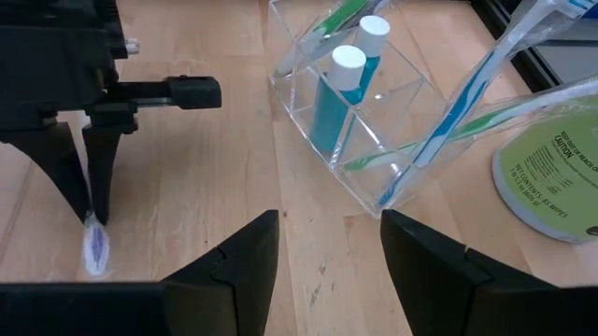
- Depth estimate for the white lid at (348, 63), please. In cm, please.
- ~19.1 centimetres
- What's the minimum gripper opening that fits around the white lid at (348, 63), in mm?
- ~20 millimetres
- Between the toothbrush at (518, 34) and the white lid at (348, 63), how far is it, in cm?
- ~8.9 centimetres
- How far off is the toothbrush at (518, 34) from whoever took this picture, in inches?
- ~5.3 inches
